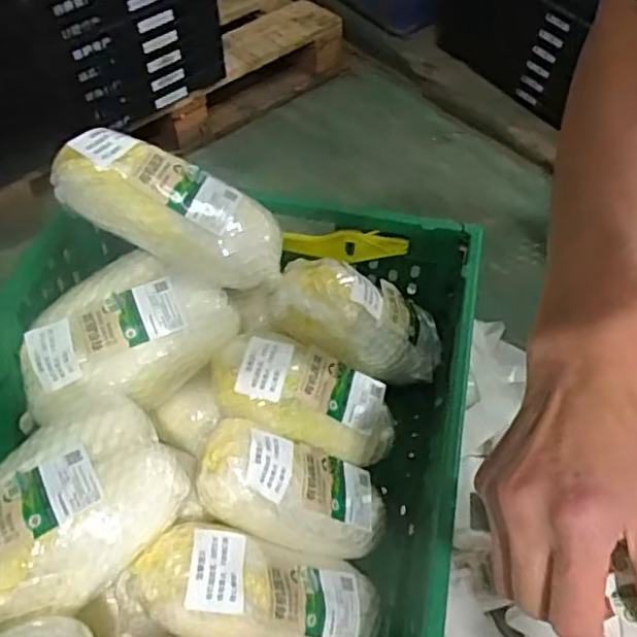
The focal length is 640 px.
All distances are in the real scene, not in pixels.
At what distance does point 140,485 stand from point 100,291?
0.194 metres

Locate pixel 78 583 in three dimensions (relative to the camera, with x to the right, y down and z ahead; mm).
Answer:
(-169, 187, 447)

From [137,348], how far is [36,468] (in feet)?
0.414

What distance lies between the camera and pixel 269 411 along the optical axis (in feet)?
1.816

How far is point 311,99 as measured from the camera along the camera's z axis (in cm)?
160.5

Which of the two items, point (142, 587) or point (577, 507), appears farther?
point (142, 587)

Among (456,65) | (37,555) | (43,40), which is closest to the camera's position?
(37,555)

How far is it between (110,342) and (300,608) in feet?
0.870

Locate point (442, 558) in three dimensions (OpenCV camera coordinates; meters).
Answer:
(0.081, 0.156, 0.415)

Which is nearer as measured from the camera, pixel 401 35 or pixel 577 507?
pixel 577 507

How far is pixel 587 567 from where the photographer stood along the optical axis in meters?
0.235

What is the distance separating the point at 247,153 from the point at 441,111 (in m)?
0.500

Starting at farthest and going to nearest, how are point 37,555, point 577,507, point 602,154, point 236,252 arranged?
1. point 236,252
2. point 37,555
3. point 602,154
4. point 577,507

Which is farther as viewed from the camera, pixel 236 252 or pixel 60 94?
pixel 60 94

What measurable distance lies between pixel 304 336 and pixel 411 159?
97.7 cm

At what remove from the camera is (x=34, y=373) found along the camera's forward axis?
0.548 metres

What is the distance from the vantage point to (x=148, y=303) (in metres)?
0.556

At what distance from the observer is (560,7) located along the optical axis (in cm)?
131.0

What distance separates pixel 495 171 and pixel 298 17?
62.2cm

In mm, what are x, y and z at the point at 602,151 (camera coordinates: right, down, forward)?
(140, -82, 313)

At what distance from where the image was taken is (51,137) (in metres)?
1.204

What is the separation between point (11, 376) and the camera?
1.854ft

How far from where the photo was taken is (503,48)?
1.536 meters
